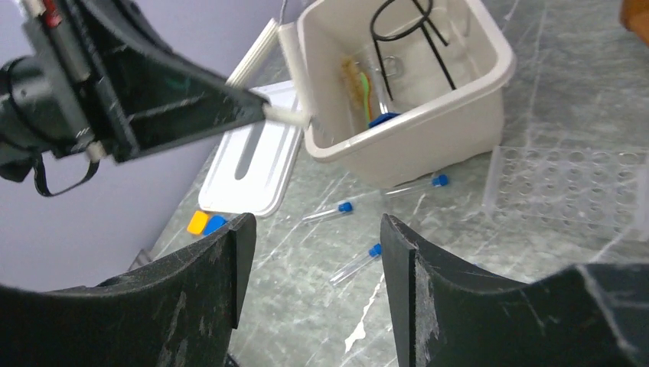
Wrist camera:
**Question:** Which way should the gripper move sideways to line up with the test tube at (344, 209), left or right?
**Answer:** right

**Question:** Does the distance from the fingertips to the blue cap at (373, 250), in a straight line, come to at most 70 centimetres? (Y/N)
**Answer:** Y

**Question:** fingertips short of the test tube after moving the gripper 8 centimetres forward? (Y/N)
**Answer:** Y

